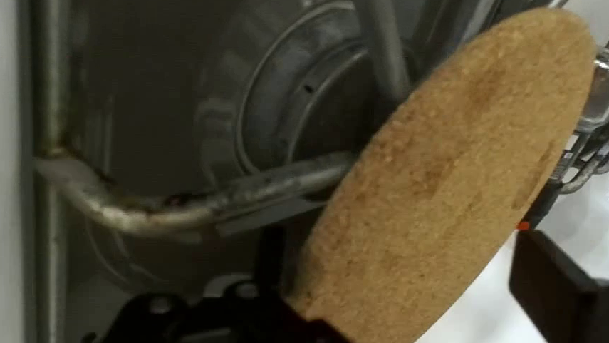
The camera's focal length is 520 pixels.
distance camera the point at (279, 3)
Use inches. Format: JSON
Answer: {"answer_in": 6.4}
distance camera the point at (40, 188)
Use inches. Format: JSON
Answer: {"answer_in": 4.8}
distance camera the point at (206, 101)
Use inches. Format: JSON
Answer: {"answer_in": 6.5}
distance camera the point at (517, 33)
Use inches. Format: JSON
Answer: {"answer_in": 5.9}
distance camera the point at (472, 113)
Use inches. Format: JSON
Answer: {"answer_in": 6.2}
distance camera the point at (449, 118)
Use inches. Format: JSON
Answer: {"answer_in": 5.9}
